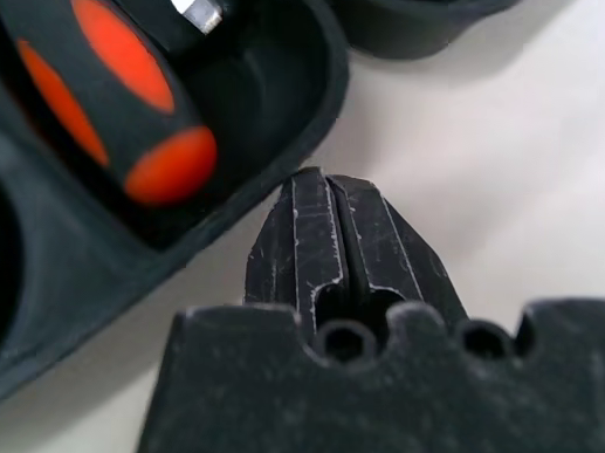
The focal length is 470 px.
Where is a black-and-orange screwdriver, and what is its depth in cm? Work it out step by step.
Position in the image: (102, 77)
Endpoints: (27, 68), (111, 3)
Span in the image = √((111 − 27)² + (68 − 3)²) = 106 px
Actual span ≈ 2.3 cm
Depth = focal length × actual span / span in the image = 470 × 2.3 / 106 = 10.2 cm
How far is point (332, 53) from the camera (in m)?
0.108
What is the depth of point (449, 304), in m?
0.064
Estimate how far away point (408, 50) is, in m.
0.130
